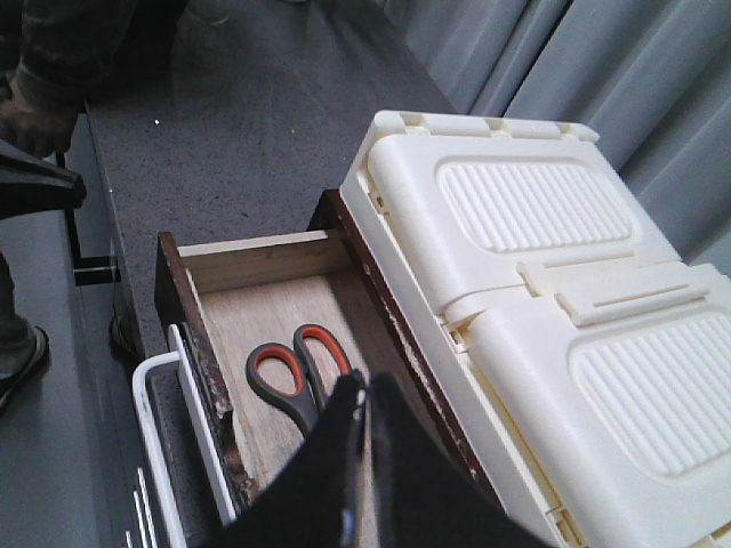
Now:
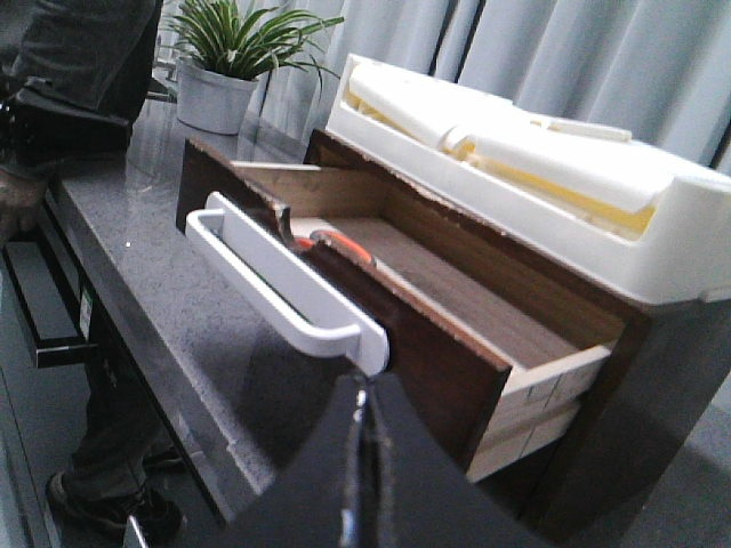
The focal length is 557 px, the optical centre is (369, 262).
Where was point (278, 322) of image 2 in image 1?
out of view
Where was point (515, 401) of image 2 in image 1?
out of view
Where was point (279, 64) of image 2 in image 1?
out of view
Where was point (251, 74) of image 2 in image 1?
out of view
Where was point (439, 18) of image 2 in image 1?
out of view
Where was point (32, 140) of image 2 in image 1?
out of view
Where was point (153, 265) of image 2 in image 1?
hidden
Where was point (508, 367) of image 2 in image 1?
out of view
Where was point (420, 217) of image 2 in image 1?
hidden
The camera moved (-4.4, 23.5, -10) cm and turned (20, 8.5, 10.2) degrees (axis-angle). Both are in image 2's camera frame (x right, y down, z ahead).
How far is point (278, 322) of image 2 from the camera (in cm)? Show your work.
Match in image 1: out of view, so can't triangulate
Depth by eye ≈ 29.7 cm
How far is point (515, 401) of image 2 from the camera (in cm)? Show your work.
Match in image 1: out of view, so can't triangulate
Depth by eye ≈ 26.4 cm
